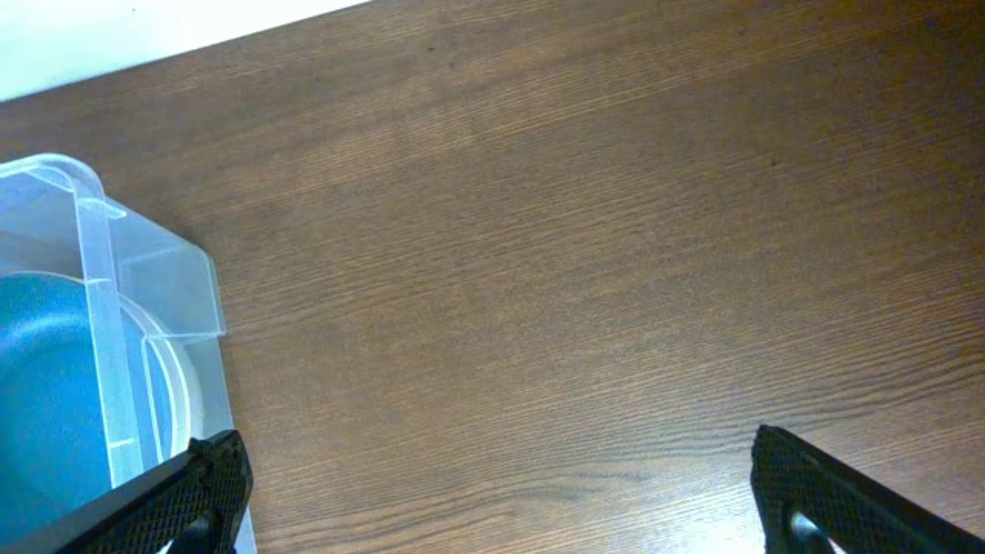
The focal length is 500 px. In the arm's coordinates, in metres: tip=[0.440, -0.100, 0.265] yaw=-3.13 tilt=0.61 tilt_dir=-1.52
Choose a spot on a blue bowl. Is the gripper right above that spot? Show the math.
Blue bowl: pixel (53, 439)
Where the gripper would land: (497, 390)
Gap right in the picture ≈ -0.303 m
Gap up in the picture ≈ -0.035 m
Picture right, in the arm's axes = (cos(yaw), sin(yaw)) = (cos(-3.13), sin(-3.13)) = (-1.000, -0.012)
Picture up, in the arm's axes = (-sin(yaw), cos(yaw)) = (0.012, -1.000)
Move = gap right * picture right + gap up * picture up = -0.303 * (-1.000, -0.012) + (-0.035) * (0.012, -1.000) = (0.303, 0.039) m
Target = tip + move = (0.440, -0.100) + (0.303, 0.039) = (0.743, -0.061) m
Distance to move = sqrt(0.303^2 + 0.039^2) = 0.305 m
Lined up (within 0.02 m)? 0.305 >= 0.02, so no
